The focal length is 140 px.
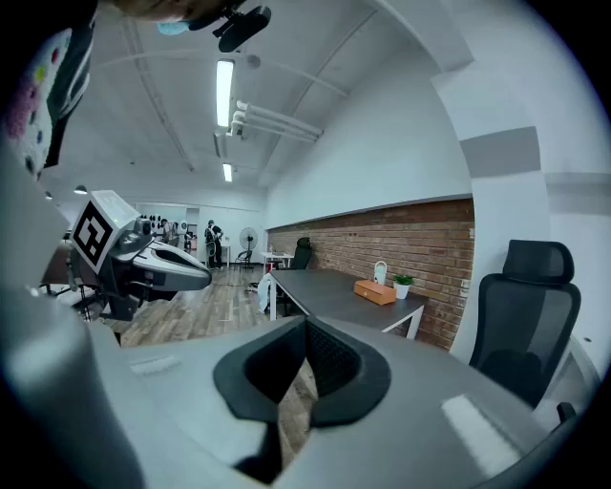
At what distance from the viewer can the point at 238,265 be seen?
490.7 centimetres

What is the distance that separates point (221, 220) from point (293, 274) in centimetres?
464.0

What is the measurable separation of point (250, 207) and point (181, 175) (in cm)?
301.0

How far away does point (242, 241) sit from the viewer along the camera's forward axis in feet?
16.223

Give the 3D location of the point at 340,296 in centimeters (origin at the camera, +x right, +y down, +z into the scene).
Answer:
(23.3, 34.4, 91.5)

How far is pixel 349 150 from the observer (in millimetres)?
1427

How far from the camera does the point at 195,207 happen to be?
442.8cm

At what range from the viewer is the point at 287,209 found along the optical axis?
10.286ft

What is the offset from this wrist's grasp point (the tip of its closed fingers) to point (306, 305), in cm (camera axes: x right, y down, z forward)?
(1.7, 28.4, 66.6)

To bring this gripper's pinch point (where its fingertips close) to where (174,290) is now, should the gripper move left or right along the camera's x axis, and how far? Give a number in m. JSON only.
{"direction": "left", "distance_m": 0.162}

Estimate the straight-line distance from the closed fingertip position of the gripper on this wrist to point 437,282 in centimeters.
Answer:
116.4

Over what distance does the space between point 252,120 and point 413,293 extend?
2.849 metres

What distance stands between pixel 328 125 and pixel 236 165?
8.914 ft

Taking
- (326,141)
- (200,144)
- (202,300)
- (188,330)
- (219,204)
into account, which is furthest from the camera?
(219,204)

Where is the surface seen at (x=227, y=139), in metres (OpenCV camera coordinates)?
(-1.432, -1.939, 2.148)

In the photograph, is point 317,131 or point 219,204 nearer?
point 317,131

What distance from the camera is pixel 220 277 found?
3.531 meters

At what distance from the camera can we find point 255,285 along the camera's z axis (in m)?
3.164

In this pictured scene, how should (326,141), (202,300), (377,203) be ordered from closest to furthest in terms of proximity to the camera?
(377,203) < (326,141) < (202,300)

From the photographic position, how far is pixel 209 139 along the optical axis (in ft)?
8.772

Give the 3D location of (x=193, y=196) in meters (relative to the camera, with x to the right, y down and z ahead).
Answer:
(-4.106, -1.781, 4.406)

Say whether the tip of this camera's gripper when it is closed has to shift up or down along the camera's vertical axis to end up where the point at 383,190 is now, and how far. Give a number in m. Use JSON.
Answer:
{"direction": "up", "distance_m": 0.503}

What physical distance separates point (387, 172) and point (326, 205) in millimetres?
904

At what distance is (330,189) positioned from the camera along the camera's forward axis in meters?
1.745

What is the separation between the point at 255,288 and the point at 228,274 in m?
1.481

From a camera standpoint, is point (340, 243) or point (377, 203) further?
point (340, 243)

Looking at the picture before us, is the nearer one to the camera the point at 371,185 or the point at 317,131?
the point at 371,185
